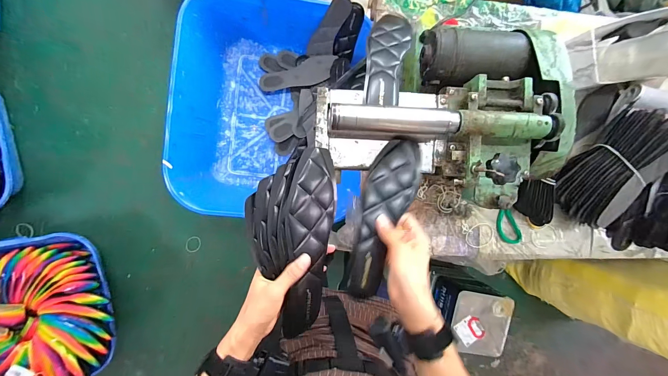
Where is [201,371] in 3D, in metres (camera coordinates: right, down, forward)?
(-0.149, 0.207, 0.318)

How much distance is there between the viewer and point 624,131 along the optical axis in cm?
62.7

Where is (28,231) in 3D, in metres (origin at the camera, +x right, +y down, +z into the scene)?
(-1.297, 0.186, 1.197)

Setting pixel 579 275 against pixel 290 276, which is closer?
pixel 290 276

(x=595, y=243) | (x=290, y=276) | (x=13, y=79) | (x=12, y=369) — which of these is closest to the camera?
(x=290, y=276)

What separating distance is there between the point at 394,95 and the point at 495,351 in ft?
3.74

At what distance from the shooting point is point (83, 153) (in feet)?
4.09

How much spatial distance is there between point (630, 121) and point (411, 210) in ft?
1.70

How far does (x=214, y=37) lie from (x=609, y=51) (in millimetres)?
976

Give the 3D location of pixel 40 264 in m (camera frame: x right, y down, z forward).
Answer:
(-1.140, 0.298, 1.095)

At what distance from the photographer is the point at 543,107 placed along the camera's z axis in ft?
1.37

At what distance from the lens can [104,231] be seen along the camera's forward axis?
1286 millimetres

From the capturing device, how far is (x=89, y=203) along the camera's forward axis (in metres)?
1.26

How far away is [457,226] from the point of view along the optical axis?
673 mm

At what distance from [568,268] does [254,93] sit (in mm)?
1349

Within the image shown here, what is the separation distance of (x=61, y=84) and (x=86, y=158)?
0.32 metres

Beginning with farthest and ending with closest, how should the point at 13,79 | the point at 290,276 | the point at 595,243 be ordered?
1. the point at 13,79
2. the point at 595,243
3. the point at 290,276

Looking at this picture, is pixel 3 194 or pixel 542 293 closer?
pixel 3 194

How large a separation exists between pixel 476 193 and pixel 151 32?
1.61 metres

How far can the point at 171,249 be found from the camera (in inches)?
50.98

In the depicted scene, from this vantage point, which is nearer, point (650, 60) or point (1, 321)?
point (650, 60)

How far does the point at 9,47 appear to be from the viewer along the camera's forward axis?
112.7 cm

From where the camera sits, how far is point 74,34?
1.25 meters
